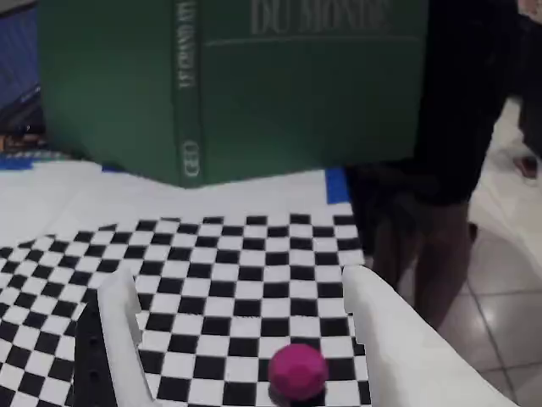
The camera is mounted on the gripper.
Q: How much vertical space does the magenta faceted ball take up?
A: It stands 1.5 inches high.
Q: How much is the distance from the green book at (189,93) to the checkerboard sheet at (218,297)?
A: Just about 8.0 inches.
